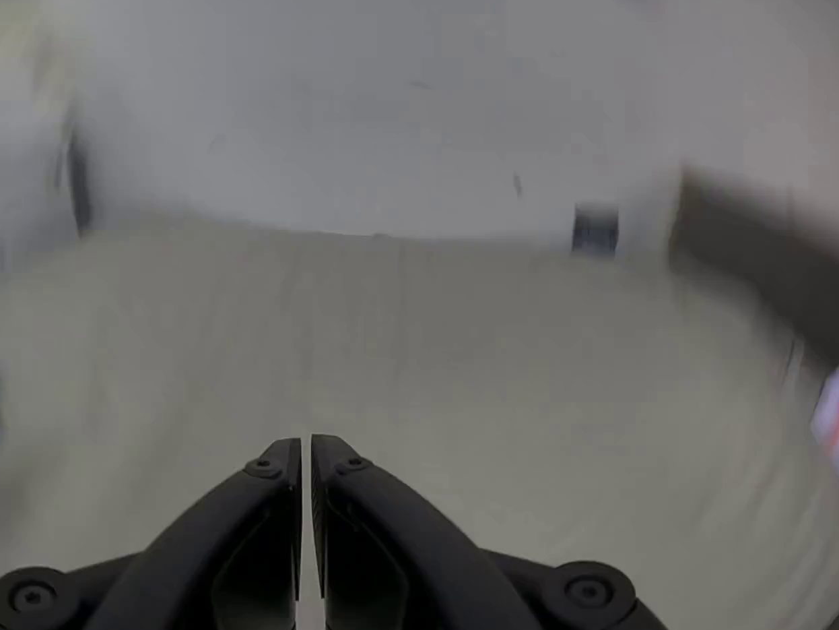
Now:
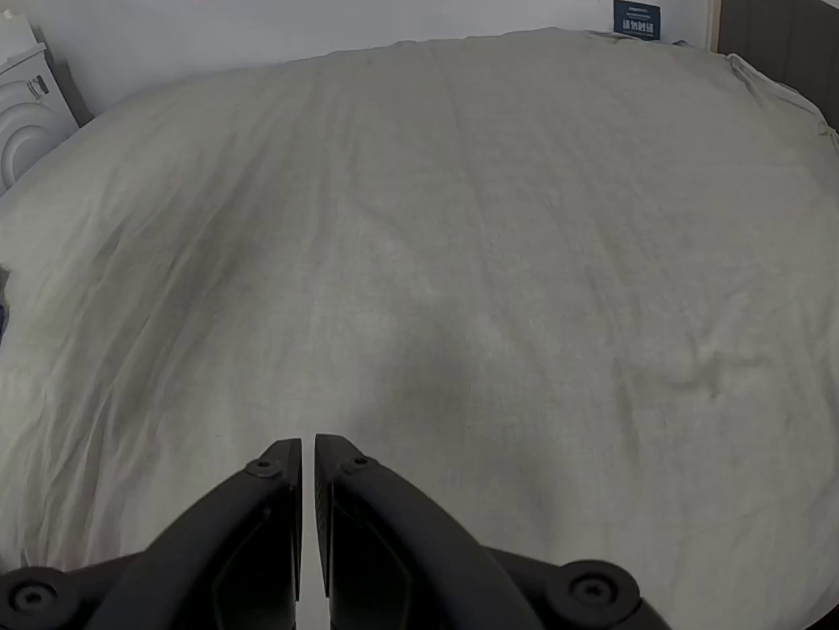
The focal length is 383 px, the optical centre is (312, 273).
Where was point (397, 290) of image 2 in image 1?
hidden
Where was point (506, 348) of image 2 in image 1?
hidden
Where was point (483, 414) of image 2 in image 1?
hidden
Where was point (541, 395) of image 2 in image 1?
hidden
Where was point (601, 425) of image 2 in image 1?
hidden
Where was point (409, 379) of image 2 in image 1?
hidden
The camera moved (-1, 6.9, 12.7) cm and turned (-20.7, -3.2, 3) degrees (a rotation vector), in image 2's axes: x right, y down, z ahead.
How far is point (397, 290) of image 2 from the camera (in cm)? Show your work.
Same point in image 1: hidden, so can't triangulate
Estimated depth: about 28.0 cm
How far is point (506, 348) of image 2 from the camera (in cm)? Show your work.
Same point in image 1: hidden, so can't triangulate
Estimated depth: about 22.5 cm
